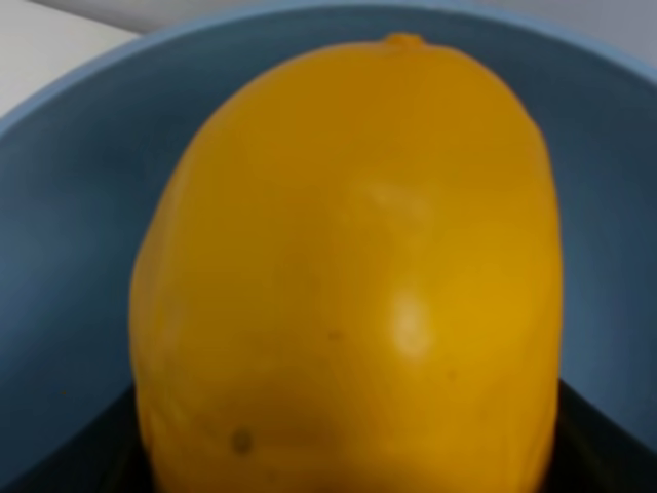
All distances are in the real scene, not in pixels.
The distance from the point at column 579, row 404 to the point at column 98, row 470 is 3 in.
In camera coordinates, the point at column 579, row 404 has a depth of 4 in.
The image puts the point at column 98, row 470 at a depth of 4 in.
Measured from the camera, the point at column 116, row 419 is 4 in away.
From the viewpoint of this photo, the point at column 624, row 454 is 4 in away.
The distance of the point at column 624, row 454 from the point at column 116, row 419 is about 3 in.
